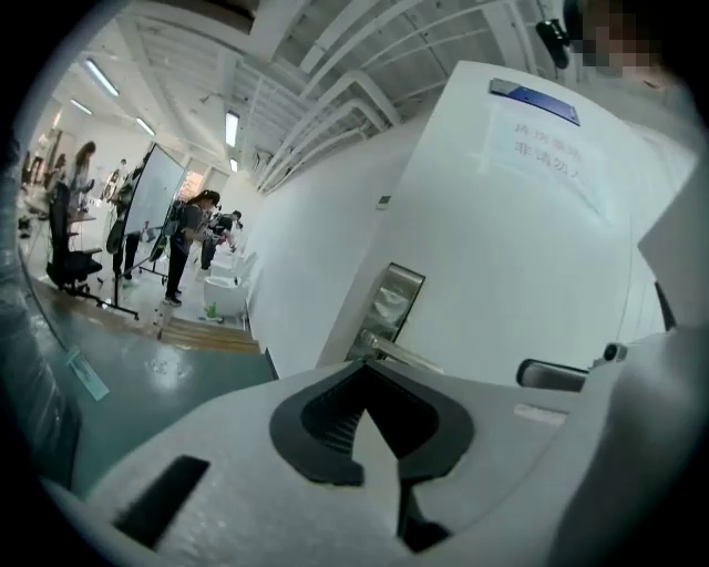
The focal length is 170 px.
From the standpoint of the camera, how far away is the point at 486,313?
21.9 cm

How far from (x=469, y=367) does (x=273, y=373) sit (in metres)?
1.593

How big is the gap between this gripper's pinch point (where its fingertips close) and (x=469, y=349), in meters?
0.210

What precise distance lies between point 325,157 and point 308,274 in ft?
5.080

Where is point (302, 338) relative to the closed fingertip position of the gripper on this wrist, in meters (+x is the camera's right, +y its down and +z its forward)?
(-0.375, 0.338, 0.976)

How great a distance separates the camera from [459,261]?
0.245 meters

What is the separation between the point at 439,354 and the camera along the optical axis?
0.242m

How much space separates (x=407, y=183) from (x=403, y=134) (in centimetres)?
101.7

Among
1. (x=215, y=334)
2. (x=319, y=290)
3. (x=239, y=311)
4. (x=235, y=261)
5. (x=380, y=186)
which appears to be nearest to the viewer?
(x=380, y=186)

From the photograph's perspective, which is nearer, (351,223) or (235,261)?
(351,223)

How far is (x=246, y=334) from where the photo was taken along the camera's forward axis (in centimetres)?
190.1

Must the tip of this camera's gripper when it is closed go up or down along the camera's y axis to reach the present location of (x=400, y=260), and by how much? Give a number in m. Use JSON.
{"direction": "up", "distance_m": 0.090}

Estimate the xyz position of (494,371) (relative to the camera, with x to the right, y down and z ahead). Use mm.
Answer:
(217, 142, 200)

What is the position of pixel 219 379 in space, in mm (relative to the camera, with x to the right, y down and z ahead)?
(-1045, 750, 959)

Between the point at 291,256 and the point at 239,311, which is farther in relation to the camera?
the point at 239,311

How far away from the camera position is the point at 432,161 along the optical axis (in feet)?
0.915

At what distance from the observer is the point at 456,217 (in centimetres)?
25.3

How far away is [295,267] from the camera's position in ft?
4.712

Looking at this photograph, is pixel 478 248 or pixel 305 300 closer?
pixel 478 248

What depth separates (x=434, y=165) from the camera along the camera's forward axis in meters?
0.276

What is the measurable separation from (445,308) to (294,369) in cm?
118.7

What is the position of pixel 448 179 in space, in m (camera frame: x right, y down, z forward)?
(0.172, -0.192, 0.263)

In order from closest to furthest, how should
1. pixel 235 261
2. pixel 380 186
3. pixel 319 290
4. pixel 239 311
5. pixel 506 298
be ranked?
pixel 506 298 < pixel 380 186 < pixel 319 290 < pixel 239 311 < pixel 235 261

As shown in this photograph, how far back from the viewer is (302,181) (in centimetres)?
204.8

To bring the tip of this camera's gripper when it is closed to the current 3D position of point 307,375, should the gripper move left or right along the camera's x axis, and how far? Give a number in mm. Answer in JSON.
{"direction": "left", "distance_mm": 36}

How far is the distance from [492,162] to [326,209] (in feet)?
4.061

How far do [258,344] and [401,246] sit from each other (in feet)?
6.778
